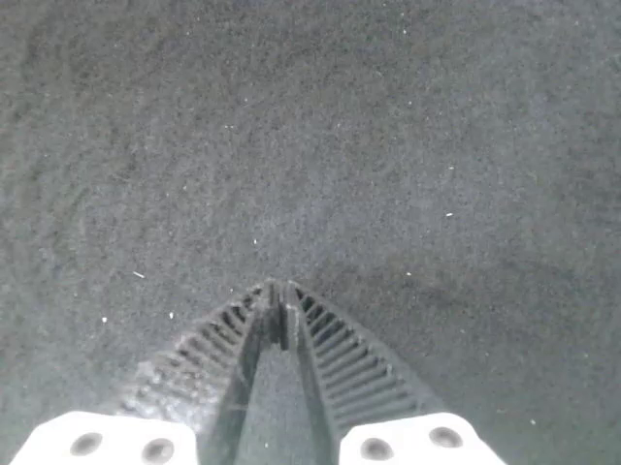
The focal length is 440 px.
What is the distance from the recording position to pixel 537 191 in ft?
0.461

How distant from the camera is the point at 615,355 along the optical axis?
0.135 meters

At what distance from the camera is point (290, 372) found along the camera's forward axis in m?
0.137

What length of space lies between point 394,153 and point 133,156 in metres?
0.090

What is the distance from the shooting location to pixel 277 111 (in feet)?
0.495

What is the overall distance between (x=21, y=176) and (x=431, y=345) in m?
0.152

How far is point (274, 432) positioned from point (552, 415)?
3.39 inches

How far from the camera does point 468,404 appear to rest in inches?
5.41

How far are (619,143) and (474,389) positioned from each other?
9.0 centimetres

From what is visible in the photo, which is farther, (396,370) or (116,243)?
(116,243)

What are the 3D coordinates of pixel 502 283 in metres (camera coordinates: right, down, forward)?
(0.062, 0.018, 0.140)

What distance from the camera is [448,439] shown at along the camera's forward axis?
3.03 inches

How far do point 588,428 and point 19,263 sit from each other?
7.60 inches

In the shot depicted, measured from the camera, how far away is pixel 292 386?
0.138m

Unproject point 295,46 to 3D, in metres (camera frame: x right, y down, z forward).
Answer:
(-0.003, -0.062, 0.152)

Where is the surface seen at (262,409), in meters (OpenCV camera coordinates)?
(-0.013, 0.058, 0.139)

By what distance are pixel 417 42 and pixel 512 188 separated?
0.189ft

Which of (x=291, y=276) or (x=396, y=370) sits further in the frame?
(x=291, y=276)

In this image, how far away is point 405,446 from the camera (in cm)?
7.4

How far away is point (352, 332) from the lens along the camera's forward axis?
10.6cm
